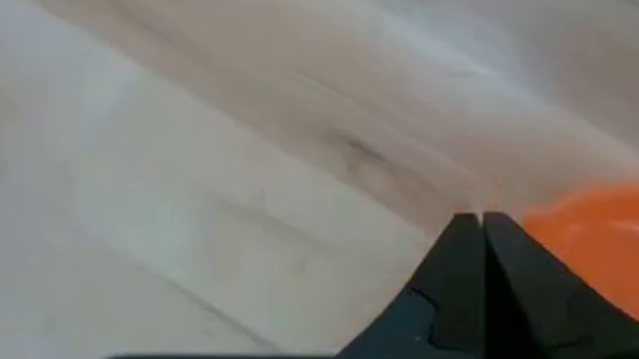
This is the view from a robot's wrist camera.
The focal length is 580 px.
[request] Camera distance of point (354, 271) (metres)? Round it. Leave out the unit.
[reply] 0.14
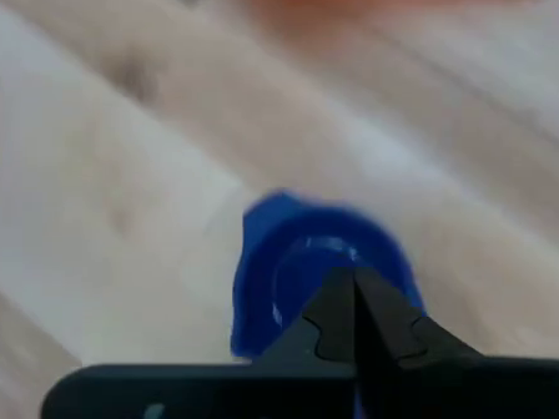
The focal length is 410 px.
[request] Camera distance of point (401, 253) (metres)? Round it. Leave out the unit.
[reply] 0.13
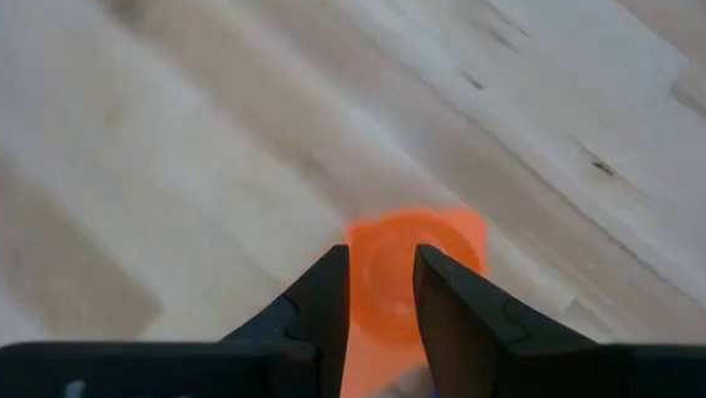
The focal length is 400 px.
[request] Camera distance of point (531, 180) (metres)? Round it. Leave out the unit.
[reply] 0.19
